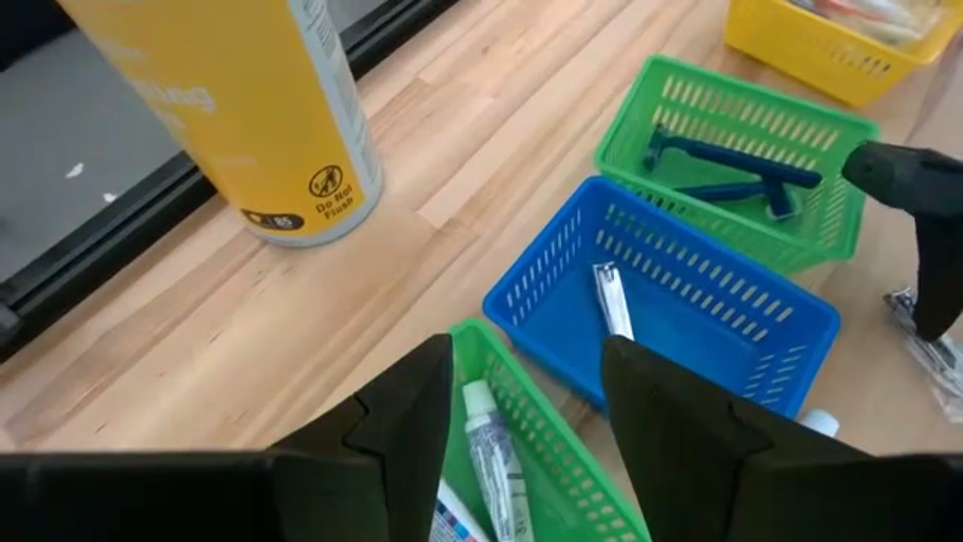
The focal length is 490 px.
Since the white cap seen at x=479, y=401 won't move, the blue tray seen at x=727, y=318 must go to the left in the image to meet it.
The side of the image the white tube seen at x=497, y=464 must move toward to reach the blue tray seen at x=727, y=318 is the right.
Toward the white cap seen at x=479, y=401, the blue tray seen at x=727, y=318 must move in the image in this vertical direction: down.
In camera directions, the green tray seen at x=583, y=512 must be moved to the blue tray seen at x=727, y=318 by 10 centimetres right, 9 centimetres up and 5 centimetres forward.
